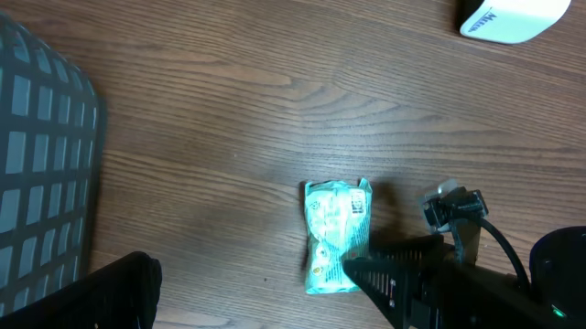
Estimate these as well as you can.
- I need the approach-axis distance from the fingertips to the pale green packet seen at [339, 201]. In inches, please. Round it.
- 8 in
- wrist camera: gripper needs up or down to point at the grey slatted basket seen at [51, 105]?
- up
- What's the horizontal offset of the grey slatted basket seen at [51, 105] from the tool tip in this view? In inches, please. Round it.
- 7 in to the left
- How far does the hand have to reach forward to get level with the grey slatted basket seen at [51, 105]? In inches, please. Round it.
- 5 in
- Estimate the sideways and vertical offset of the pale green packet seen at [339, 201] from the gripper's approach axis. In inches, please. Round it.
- 2 in to the right, then 4 in down
